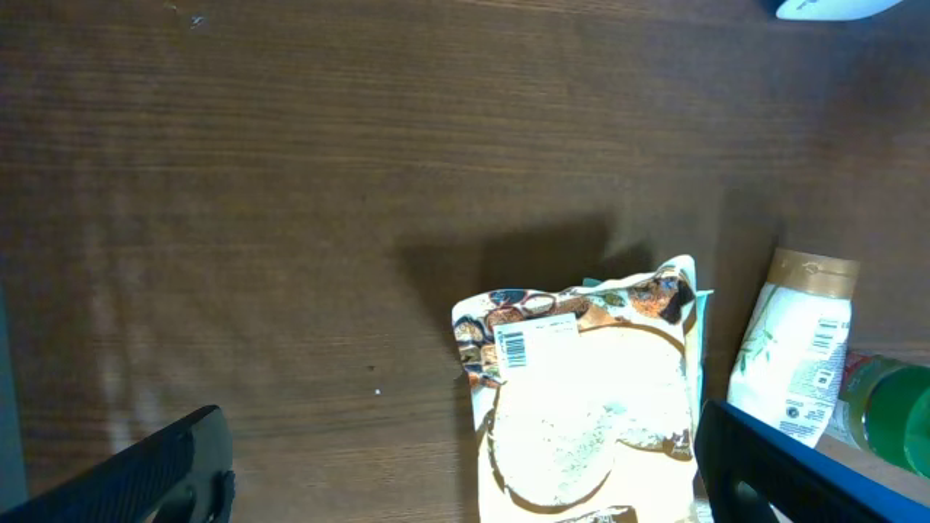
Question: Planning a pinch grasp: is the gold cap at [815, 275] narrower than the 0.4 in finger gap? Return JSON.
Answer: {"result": false}

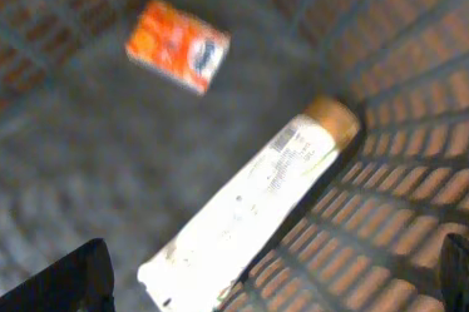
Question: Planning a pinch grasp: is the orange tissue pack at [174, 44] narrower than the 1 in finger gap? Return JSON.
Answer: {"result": false}

